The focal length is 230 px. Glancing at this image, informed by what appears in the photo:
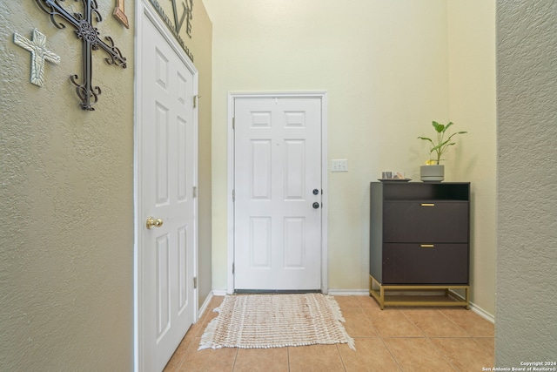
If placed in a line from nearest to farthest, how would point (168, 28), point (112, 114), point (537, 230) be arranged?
point (537, 230) < point (112, 114) < point (168, 28)

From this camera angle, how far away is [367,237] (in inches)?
91.7

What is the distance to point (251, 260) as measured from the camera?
2.35 metres

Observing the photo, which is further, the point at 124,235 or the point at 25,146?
the point at 124,235

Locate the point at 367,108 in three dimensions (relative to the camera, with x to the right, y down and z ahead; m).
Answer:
(0.91, -0.79, 2.35)

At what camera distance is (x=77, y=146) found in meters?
0.81

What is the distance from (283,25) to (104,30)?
6.15 ft

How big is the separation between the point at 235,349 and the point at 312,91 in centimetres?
228

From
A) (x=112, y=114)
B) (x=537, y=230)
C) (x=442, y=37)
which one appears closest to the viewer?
(x=537, y=230)

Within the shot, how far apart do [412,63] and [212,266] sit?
2.91 m

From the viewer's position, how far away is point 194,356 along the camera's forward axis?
149 centimetres

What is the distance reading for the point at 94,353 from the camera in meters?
0.89

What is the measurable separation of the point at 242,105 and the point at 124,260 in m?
1.77

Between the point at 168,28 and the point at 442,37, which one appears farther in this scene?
the point at 442,37

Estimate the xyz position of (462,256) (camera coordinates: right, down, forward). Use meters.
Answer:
(1.60, 0.61, 2.00)

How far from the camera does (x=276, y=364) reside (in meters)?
1.44

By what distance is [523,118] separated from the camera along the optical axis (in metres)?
0.60

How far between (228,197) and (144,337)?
1.35 m

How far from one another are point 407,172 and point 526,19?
1.91 meters

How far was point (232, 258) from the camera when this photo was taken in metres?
2.34

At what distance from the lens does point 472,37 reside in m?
2.08

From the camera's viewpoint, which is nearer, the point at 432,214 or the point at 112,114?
the point at 112,114

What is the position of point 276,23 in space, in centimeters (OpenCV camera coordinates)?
(-2, -164, 234)
